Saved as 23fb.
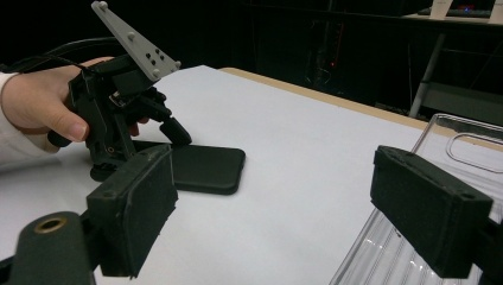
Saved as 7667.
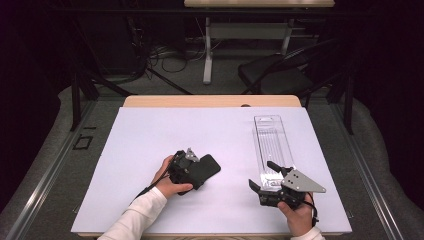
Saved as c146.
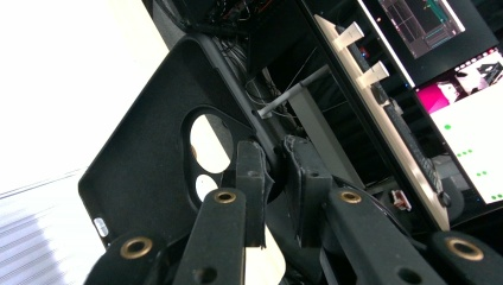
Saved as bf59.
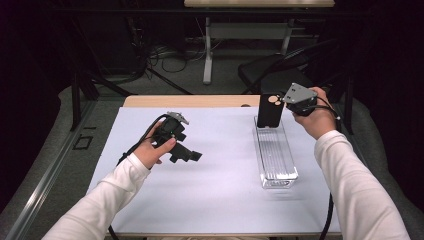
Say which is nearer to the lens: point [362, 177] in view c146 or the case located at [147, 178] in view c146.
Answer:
case located at [147, 178] in view c146
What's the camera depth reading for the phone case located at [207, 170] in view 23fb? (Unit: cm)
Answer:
28.5
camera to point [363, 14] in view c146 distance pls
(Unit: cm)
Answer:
130.8
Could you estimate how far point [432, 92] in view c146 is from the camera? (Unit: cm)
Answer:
122.2
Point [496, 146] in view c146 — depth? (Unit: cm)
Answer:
108.3
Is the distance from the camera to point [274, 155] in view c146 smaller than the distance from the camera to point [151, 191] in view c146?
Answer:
yes
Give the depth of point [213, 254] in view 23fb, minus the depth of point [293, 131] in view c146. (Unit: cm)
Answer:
-185.0
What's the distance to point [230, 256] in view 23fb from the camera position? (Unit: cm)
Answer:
20.5
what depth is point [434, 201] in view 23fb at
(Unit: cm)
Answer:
7.0
